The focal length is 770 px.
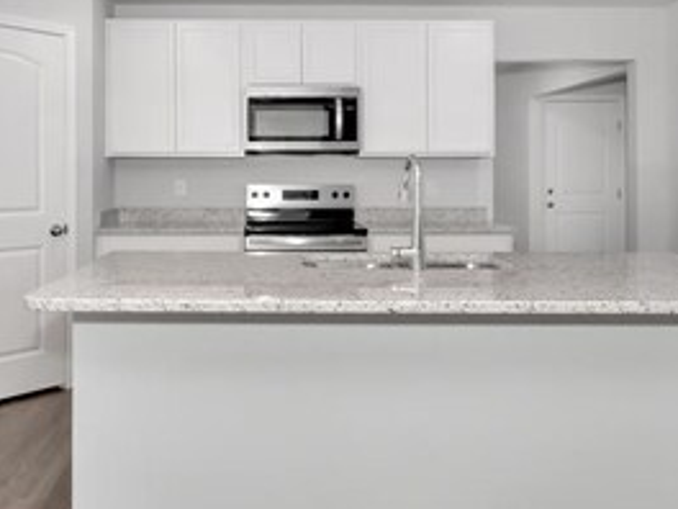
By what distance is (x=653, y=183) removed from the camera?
5378 millimetres

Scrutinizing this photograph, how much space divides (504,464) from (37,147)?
289 cm

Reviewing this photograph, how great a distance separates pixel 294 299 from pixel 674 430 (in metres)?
1.20

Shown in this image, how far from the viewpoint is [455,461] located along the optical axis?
2272mm

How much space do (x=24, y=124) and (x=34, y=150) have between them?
0.48 feet

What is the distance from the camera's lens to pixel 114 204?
4.90m

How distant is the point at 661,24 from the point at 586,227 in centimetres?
231

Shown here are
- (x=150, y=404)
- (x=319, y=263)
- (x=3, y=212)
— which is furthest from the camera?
(x=3, y=212)

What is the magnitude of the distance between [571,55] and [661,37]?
60cm

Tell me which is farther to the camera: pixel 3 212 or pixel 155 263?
pixel 3 212

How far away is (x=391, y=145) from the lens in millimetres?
4838

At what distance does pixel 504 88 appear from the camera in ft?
24.1

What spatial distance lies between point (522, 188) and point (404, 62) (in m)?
2.79

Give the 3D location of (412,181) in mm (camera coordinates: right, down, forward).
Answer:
(229, -243, 2588)

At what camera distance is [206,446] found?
2.20m

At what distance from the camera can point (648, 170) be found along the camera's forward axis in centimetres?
536

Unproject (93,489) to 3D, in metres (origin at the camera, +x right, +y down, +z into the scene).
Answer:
(-0.71, 0.67, 2.15)

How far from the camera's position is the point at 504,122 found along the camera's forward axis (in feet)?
24.1

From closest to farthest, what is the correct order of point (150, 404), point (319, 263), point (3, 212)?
1. point (150, 404)
2. point (319, 263)
3. point (3, 212)

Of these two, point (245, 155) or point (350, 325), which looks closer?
point (350, 325)

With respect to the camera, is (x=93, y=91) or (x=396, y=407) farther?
(x=93, y=91)

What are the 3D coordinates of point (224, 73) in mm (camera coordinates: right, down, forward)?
(-712, -1109, 4648)

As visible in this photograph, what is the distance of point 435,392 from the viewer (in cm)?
226
